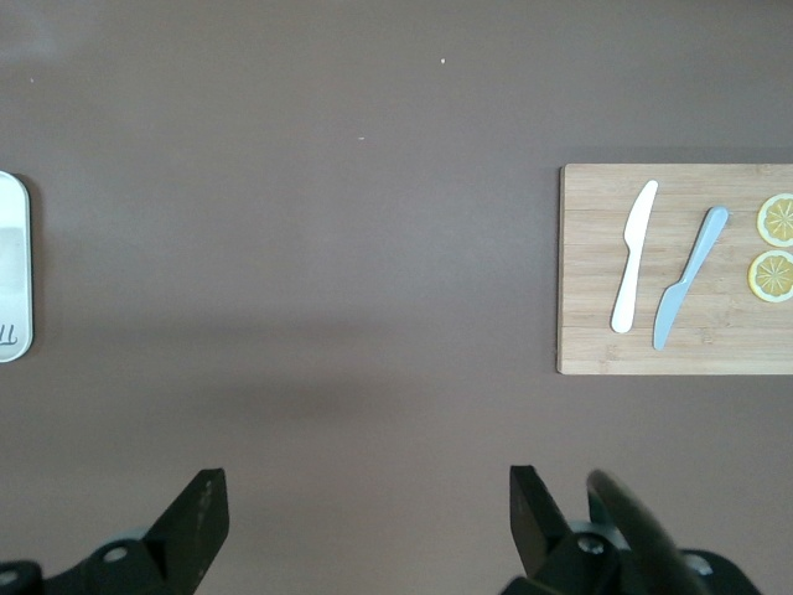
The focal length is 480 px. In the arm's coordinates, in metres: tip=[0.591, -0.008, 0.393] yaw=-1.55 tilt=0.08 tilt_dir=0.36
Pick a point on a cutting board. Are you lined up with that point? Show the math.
Cutting board: at (596, 265)
Where the gripper would land: (396, 336)
Gap right in the image ≈ 0.227 m
Gap up in the image ≈ 0.076 m
Image right, in the arm's axes = (cos(yaw), sin(yaw)) = (cos(-1.55), sin(-1.55)) = (0.021, -1.000)
Image up, in the arm's axes = (-sin(yaw), cos(yaw)) = (1.000, 0.021)
Move = gap right × image right + gap up × image up = 0.227 × (0.021, -1.000) + 0.076 × (1.000, 0.021) = (0.081, -0.225) m
Goal = tip + move = (0.591, -0.008) + (0.081, -0.225) = (0.672, -0.233) m
Length of the move = √(0.081² + (-0.225)²) = 0.239 m
Lined up (within 0.02 m)? 0.239 ≥ 0.02, so no
